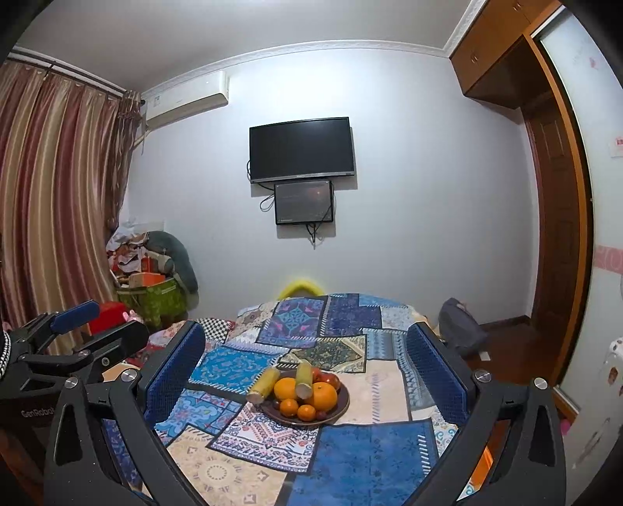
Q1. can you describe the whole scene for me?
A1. it's a room with pale walls, striped curtains on the left and a dark screen mounted on the far wall. in front there's a table with a blue and beige patchwork-patterned cover and a plate of fruit on it. black gripper arms with blue pads reach in from both sides.

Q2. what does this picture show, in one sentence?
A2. a robot gripper's view of a fruit plate on a patchwork-patterned tablecloth in a room with a wall-mounted screen.

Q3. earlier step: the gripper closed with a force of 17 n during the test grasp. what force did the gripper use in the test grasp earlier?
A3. it used 17 n.

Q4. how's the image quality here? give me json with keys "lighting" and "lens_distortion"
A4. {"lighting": "bright enough to see the room clearly", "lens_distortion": "wide-angle, with bent lines toward the edges"}

Q5. How much distance separates the camera from the dark bag near (461, 330)? Roughly is fine. Write numbers in words.
A5. One thousand three hundred fifty-seven millimetres.

